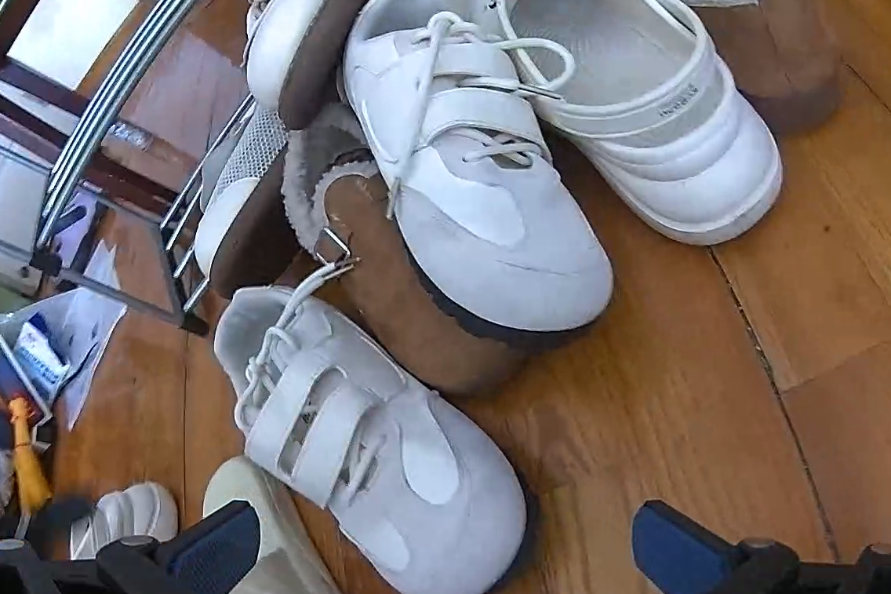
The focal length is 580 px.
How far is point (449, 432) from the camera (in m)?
0.288
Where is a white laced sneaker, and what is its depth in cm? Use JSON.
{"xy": [419, 490], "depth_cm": 27.6}
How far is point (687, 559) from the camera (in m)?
0.098
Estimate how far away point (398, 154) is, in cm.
28.4
